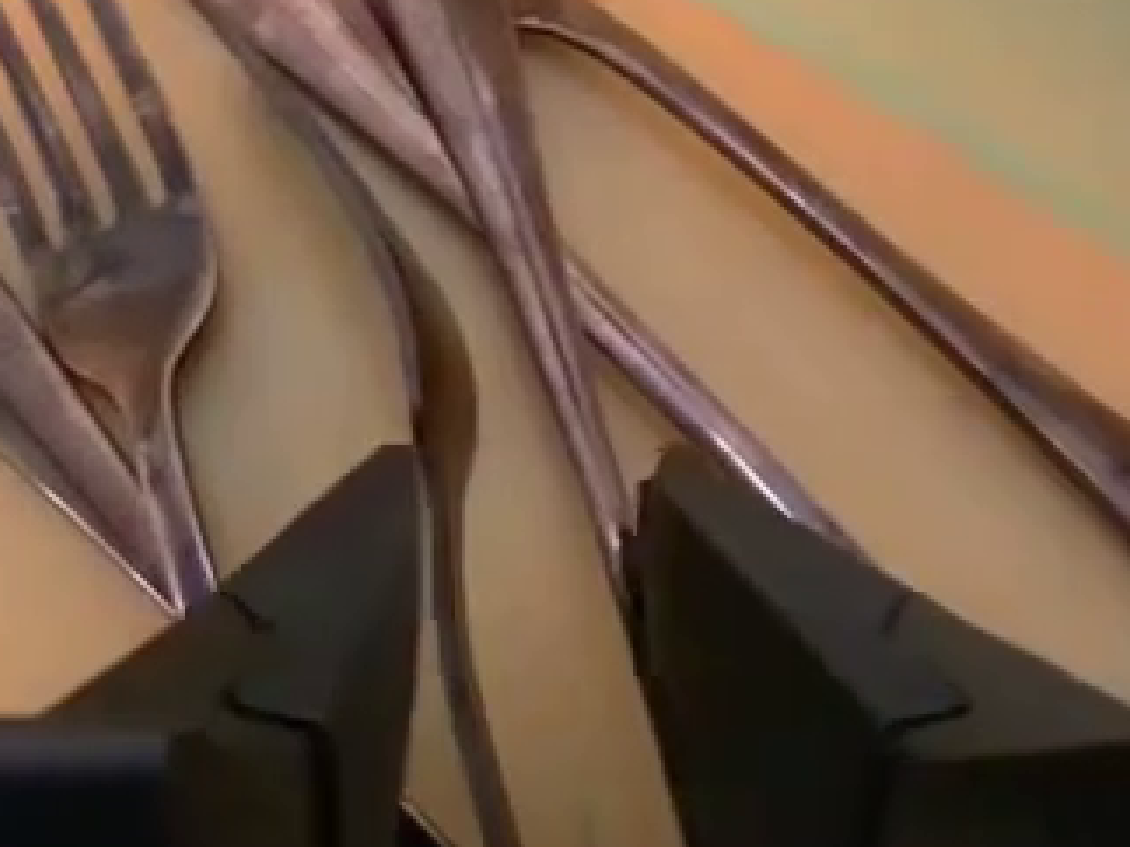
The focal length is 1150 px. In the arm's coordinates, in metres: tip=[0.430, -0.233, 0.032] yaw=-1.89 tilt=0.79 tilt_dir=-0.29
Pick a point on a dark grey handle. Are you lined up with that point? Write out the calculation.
Dark grey handle: at (453, 491)
Where the gripper would land, going straight down: (519, 545)
Offset right in the picture ≈ -0.007 m
Offset up in the picture ≈ 0.006 m
Picture right, in the arm's axes = (cos(yaw), sin(yaw)) = (cos(-1.89), sin(-1.89)) = (-0.314, -0.949)
Picture up, in the arm's axes = (-sin(yaw), cos(yaw)) = (0.949, -0.314)
Move = offset right × picture right + offset up × picture up = -0.007 × (-0.314, -0.949) + 0.006 × (0.949, -0.314) = (0.008, 0.005) m
Target = tip + move = (0.430, -0.233) + (0.008, 0.005) = (0.438, -0.228) m
Length of the move = √(0.008² + 0.005²) = 0.009 m
Lined up (within 0.02 m)? 0.009 < 0.02, so yes
